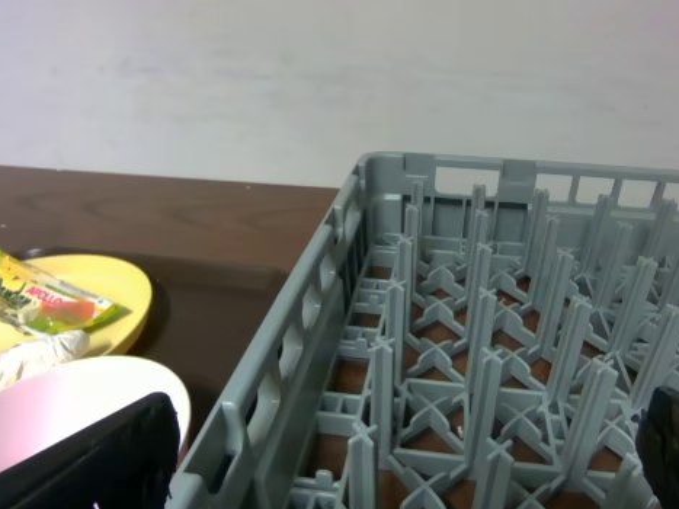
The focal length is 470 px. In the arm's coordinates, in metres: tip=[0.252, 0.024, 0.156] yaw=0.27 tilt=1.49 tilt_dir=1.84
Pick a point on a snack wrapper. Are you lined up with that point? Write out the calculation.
Snack wrapper: at (22, 295)
Going straight down, the gripper lands: below the picture
Gap right in the picture: about -0.305 m
Gap up in the picture: about 0.245 m
Picture right, in the arm's axes = (cos(yaw), sin(yaw)) = (cos(0.27), sin(0.27)) = (0.964, 0.267)
Picture up, in the arm's axes = (-sin(yaw), cos(yaw)) = (-0.267, 0.964)
Move = gap right * picture right + gap up * picture up = -0.305 * (0.964, 0.267) + 0.245 * (-0.267, 0.964) = (-0.359, 0.155) m
New position = tip + move = (0.252, 0.024) + (-0.359, 0.155) = (-0.107, 0.179) m
Length of the move = sqrt((-0.359)^2 + 0.155^2) = 0.391 m
Lined up (within 0.02 m)? 0.391 >= 0.02, so no
